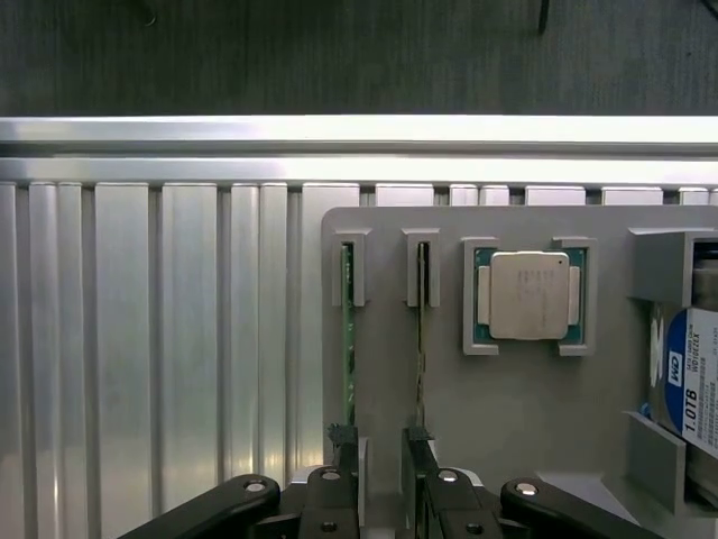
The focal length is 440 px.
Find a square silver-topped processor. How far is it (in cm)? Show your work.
Position in the image: (530, 280)
Endpoints: (529, 252), (529, 339)
Span in the image = 339 − 252 = 87 px
Real span ≈ 4.3 cm
Depth = focal length × real span ÷ span in the image = 440 × 4.3 ÷ 87 = 21.7 cm
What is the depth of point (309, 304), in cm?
24.2
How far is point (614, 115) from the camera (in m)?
1.038
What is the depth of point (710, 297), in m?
0.180
